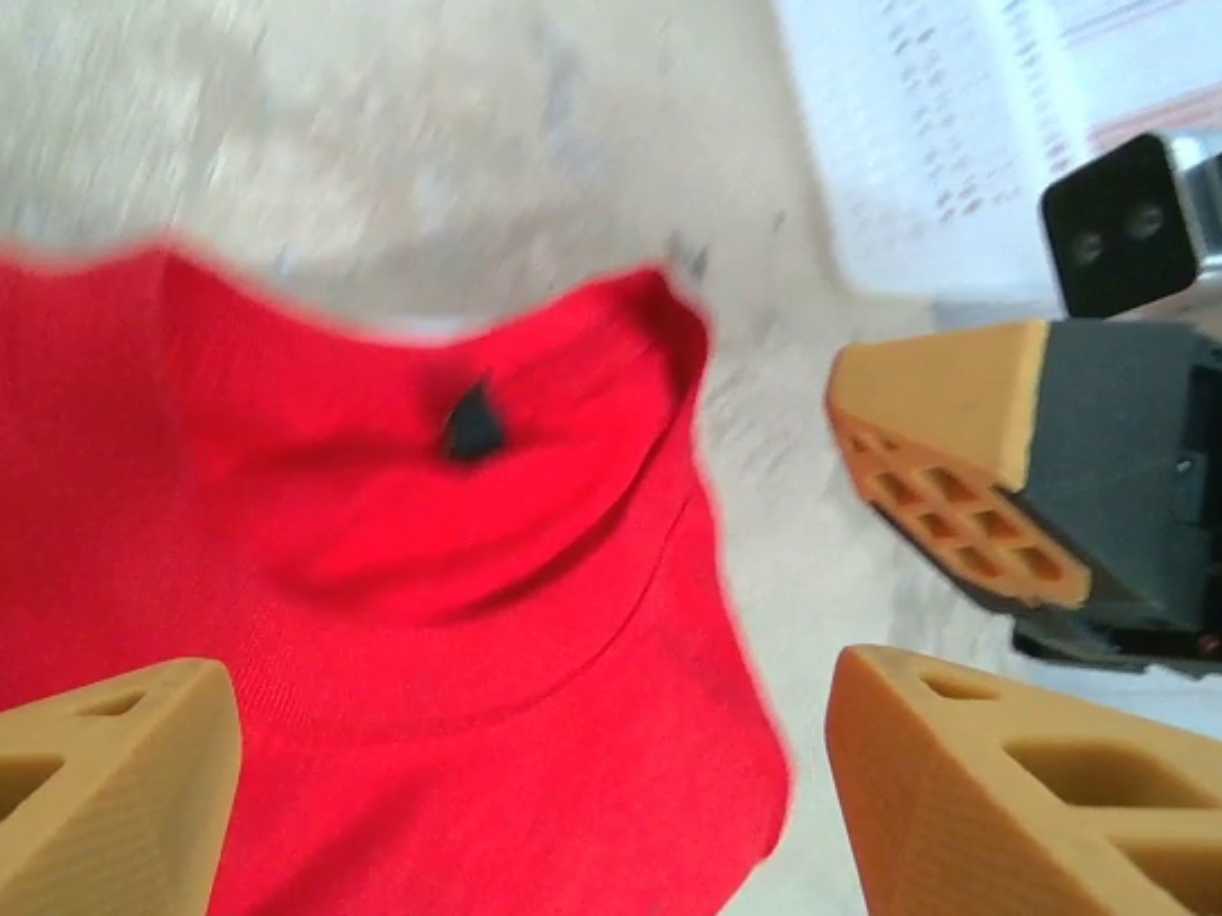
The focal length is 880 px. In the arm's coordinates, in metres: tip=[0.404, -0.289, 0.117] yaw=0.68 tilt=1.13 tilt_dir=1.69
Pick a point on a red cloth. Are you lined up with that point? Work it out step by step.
Red cloth: pixel (257, 512)
Spot straight below the gripper: (115, 711)
Gap right in the image ≈ 0.002 m
Gap up in the image ≈ 0.032 m
Image right, in the arm's axes = (cos(yaw), sin(yaw)) = (cos(0.68), sin(0.68)) = (0.778, 0.629)
Image up, in the arm's axes = (-sin(yaw), cos(yaw)) = (-0.629, 0.778)
Move = gap right * image right + gap up * image up = 0.002 * (0.778, 0.629) + 0.032 * (-0.629, 0.778) = (-0.019, 0.026) m
Target = tip + move = (0.404, -0.289) + (-0.019, 0.026) = (0.385, -0.263) m
Distance to move = sqrt((-0.019)^2 + 0.026^2) = 0.032 m
Lined up (within 0.02 m)? 0.032 >= 0.02, so no
